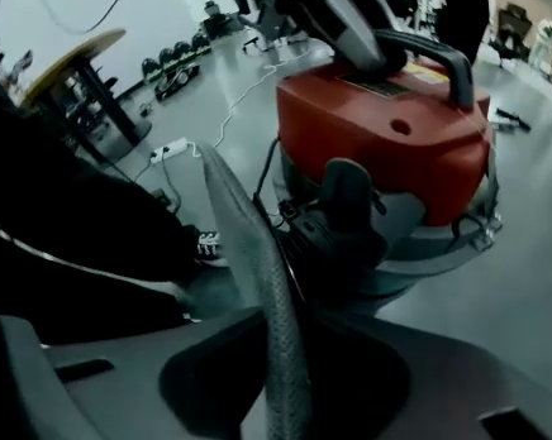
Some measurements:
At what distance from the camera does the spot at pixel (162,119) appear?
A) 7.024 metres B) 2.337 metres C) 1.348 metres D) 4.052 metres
C
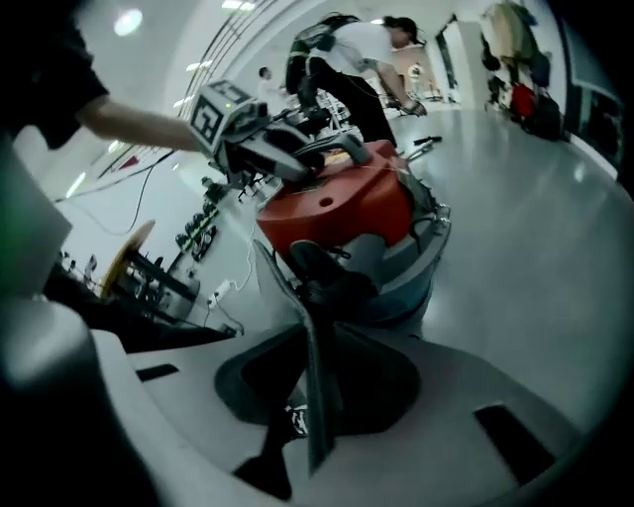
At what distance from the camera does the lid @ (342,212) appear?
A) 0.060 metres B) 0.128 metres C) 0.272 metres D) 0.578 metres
B
